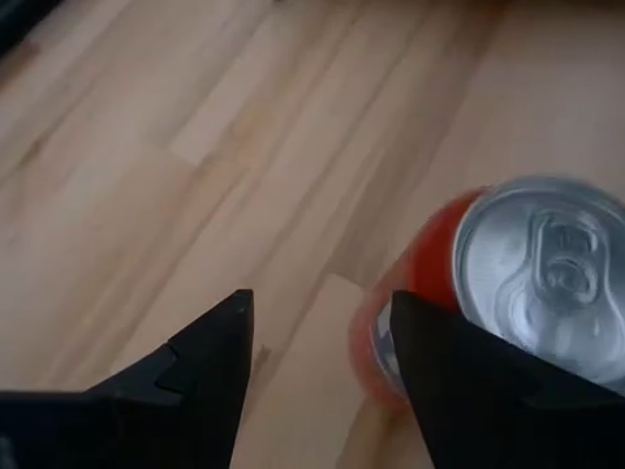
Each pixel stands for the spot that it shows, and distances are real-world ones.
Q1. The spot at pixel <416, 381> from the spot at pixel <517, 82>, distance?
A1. Approximately 25.5 centimetres.

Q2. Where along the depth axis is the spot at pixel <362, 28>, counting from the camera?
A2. Approximately 29.3 centimetres.

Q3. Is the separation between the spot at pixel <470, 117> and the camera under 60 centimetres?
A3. Yes.

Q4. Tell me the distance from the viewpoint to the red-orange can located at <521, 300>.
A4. Approximately 9.4 centimetres.

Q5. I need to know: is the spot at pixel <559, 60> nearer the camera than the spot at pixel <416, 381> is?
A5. No.

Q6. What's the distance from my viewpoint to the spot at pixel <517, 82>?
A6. Approximately 28.2 centimetres.

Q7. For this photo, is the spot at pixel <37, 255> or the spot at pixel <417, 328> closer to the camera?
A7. The spot at pixel <417, 328>.

